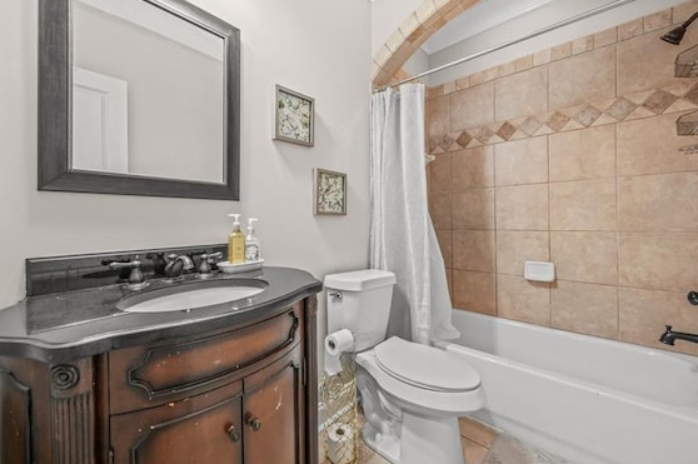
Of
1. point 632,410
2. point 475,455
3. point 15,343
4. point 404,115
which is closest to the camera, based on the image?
point 15,343

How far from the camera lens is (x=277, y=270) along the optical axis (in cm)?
126

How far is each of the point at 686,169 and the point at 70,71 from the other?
2.80 metres

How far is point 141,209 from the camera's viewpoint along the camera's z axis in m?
1.08

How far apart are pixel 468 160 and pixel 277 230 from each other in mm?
1754

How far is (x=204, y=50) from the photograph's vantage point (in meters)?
1.23

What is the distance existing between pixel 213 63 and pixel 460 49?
7.12 ft

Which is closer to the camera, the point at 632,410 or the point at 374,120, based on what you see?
the point at 632,410

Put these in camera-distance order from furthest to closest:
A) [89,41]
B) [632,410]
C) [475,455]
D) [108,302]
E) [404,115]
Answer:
[404,115], [475,455], [632,410], [89,41], [108,302]

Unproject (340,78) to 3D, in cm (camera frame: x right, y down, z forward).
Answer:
(-5, -90, 185)

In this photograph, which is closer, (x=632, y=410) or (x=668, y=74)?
(x=632, y=410)

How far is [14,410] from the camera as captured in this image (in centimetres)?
59

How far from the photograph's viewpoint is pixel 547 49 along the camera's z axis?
2.22 meters

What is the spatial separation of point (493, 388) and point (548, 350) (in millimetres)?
685

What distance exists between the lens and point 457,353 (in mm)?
1830

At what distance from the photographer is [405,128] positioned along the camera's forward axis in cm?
191

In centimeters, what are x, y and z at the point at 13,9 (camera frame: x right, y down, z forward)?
(-91, -61, 81)

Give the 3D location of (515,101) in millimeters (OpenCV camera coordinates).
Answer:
(1196, -943, 2354)

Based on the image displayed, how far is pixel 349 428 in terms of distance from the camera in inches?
59.7

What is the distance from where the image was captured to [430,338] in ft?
6.32

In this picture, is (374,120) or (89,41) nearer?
(89,41)

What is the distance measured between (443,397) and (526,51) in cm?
233

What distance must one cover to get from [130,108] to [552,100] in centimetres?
245
